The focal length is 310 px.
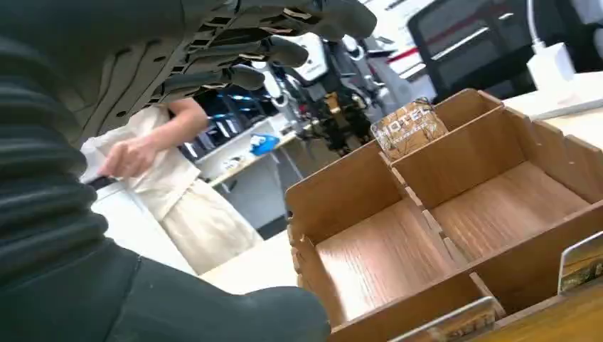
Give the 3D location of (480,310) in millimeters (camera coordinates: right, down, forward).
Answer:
(71, 55, 125)

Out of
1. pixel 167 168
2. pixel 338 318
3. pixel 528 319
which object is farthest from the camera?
pixel 167 168

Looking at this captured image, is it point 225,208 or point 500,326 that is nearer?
point 500,326

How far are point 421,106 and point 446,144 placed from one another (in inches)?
1.65

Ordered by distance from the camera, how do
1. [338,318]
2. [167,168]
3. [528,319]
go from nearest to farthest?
[528,319], [338,318], [167,168]

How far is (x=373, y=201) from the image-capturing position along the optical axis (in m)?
0.279

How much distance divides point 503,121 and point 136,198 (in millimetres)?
565

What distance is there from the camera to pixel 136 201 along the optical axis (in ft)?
1.800

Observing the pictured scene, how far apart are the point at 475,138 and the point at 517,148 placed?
0.036 meters

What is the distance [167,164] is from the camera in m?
0.641

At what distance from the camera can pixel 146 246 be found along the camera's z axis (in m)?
0.525

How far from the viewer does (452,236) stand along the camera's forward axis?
0.228m

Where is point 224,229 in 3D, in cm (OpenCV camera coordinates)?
(-18.2, 11.4, 65.7)

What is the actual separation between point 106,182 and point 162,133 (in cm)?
15.3

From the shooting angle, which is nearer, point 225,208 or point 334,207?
point 334,207

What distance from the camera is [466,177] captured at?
249 mm

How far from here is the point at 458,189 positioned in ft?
0.826

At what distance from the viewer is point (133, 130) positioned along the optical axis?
61.9 centimetres

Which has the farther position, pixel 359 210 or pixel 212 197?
pixel 212 197

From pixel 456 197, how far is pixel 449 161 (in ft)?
0.105

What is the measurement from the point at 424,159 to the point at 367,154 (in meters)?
0.047

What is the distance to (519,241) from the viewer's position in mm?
160

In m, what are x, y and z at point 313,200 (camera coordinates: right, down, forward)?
(0.004, 0.022, 0.277)
